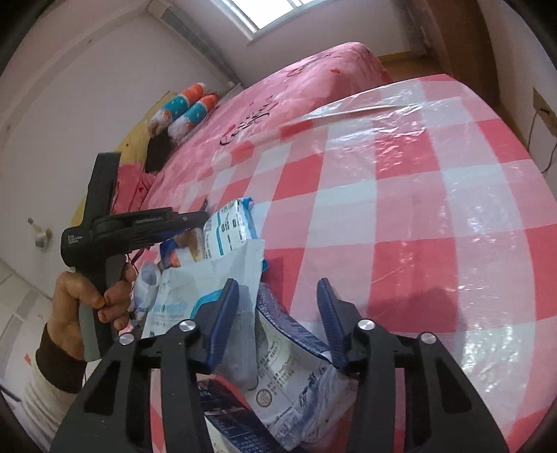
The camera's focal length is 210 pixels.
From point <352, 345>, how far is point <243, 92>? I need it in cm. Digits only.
196.5
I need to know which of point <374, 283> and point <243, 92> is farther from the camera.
point <243, 92>
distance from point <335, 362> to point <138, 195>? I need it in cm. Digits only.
188.6
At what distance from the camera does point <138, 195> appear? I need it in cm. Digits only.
148.0
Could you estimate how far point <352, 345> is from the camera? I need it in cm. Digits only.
7.0
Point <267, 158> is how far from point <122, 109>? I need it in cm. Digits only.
251.5
